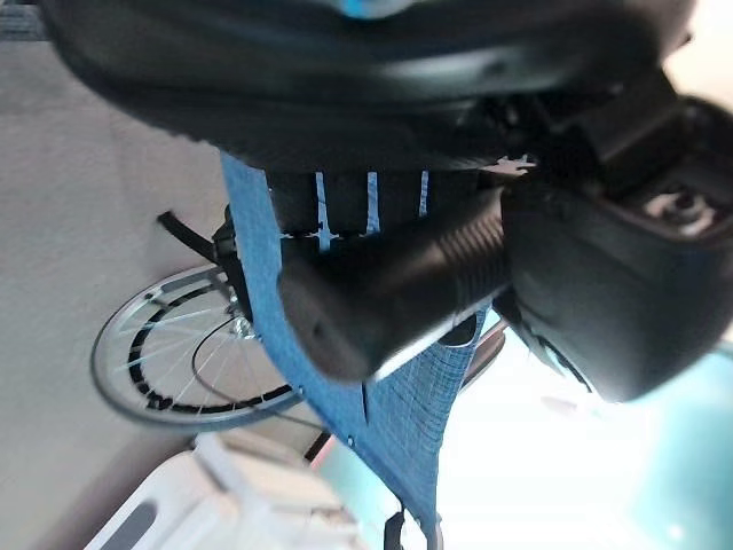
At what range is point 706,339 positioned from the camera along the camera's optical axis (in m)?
0.062

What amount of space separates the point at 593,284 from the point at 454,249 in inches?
1.29

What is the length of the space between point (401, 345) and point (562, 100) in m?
0.060

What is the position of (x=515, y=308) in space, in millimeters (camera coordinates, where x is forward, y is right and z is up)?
(96, 37, -6)

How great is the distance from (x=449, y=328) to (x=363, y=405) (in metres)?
0.171

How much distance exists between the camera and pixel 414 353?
0.092m

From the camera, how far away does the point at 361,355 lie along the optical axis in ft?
0.276

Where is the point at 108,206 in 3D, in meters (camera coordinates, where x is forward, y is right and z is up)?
(0.659, -0.522, 0.155)

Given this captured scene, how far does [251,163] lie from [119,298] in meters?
0.850

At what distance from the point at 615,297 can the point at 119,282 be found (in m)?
0.888

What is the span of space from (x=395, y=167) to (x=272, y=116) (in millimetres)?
29

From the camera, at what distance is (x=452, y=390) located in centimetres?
16.4

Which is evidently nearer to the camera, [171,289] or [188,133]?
[188,133]

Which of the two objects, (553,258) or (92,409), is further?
(92,409)

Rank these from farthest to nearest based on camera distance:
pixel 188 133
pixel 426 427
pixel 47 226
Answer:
pixel 47 226, pixel 426 427, pixel 188 133

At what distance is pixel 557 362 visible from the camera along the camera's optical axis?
92mm

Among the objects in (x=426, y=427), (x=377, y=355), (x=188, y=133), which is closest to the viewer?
(x=188, y=133)

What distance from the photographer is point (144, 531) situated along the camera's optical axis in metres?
0.896

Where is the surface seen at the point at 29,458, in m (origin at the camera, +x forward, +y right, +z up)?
(0.721, -0.751, -0.362)

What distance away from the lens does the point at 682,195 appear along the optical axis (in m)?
0.059

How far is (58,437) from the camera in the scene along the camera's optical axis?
2.470 feet

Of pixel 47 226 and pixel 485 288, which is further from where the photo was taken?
pixel 47 226

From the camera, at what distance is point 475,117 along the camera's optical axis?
0.216ft
